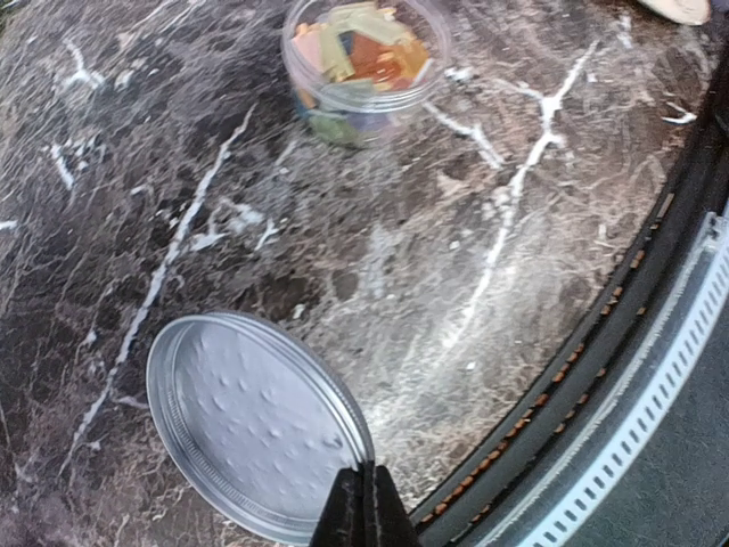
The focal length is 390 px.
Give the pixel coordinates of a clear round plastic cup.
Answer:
(336, 120)

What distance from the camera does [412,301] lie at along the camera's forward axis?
0.715 feet

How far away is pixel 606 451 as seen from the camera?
0.224m

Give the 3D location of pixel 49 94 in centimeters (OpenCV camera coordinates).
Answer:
(-22.0, -13.0, 20.1)

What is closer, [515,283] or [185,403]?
[185,403]

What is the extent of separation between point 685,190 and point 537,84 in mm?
163

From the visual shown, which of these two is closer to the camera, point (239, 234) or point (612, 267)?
point (239, 234)

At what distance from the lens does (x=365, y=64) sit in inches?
7.04

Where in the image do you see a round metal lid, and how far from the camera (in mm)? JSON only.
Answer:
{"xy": [251, 422], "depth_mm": 116}

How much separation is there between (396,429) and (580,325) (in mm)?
137

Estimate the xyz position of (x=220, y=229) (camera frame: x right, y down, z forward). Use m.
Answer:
(-0.075, -0.025, 0.210)

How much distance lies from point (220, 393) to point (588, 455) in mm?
250

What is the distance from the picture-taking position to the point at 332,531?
63mm

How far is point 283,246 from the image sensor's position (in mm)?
213

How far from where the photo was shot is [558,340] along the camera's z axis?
0.739 ft

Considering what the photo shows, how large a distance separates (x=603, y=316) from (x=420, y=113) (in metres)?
0.182

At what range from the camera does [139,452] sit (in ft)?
0.655

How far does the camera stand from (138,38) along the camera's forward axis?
8.19 inches
